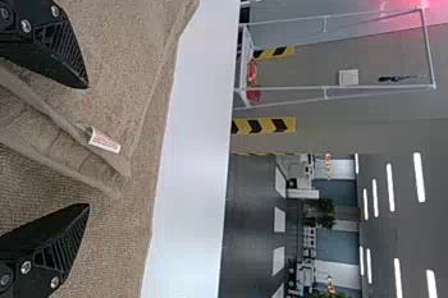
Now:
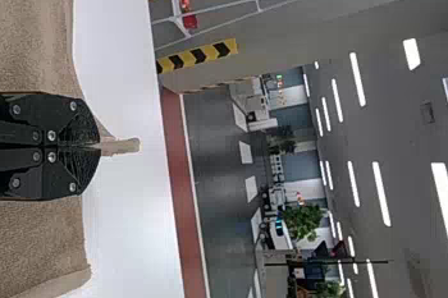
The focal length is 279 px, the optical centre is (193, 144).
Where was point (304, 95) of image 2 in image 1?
[352, 171]
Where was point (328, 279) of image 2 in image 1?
out of view
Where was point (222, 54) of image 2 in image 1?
[278, 129]
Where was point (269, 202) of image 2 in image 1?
[295, 279]
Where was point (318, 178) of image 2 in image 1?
[354, 265]
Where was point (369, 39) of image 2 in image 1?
[442, 144]
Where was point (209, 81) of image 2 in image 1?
[259, 149]
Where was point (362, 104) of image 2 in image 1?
[421, 200]
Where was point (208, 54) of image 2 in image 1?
[264, 127]
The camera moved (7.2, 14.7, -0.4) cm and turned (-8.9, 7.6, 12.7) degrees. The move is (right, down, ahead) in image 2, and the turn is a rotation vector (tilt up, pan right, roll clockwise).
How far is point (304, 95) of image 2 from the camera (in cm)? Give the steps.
In image 1: (352, 171)
Lens distortion: small
Without the rotation = (352, 171) rotated by (8.9, -7.6, -12.7) degrees = (304, 98)
Shift in y = 98 - 95 = 3 px, too small to triangulate
Depth by eye ≈ 1117.5 cm
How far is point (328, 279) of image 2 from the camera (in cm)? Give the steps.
In image 1: out of view, so can't triangulate
Depth by eye ≈ 1096.7 cm
